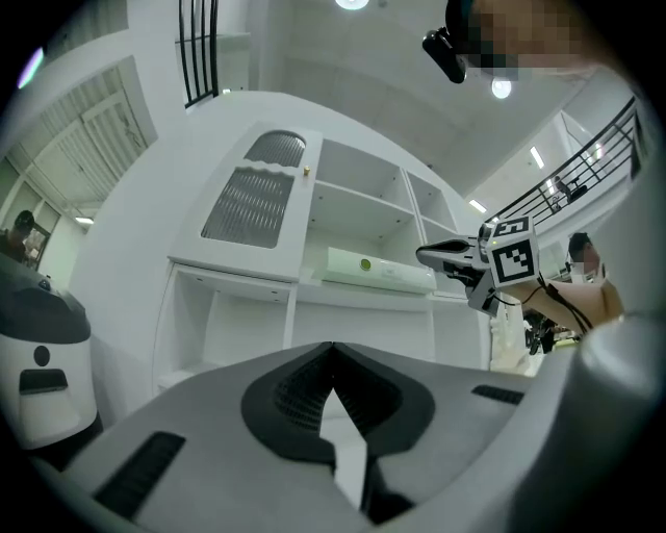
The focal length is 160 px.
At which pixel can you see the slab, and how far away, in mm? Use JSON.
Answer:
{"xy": [375, 274], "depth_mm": 343}

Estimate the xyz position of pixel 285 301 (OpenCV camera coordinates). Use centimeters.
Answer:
(-14.0, 10.5, 45.2)

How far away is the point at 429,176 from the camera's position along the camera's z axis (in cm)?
131.2

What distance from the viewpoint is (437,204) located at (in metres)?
0.750

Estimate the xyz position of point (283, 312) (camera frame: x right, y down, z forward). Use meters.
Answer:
(-0.166, 0.158, 0.506)

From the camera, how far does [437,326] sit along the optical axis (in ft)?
2.179

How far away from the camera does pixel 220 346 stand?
406mm

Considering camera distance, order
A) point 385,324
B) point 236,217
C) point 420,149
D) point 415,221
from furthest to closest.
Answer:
point 420,149 > point 385,324 > point 415,221 > point 236,217

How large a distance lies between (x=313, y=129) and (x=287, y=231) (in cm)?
126.6

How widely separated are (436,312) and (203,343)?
3.197ft

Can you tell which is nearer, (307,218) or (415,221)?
(307,218)

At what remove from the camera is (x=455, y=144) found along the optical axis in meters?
3.296

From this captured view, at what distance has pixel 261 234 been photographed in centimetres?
33.0

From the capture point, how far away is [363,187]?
2.598 ft

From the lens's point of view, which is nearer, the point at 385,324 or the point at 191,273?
the point at 191,273

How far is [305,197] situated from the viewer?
398 millimetres

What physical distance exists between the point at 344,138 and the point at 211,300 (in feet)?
4.754

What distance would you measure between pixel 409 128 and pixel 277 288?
5.388 meters
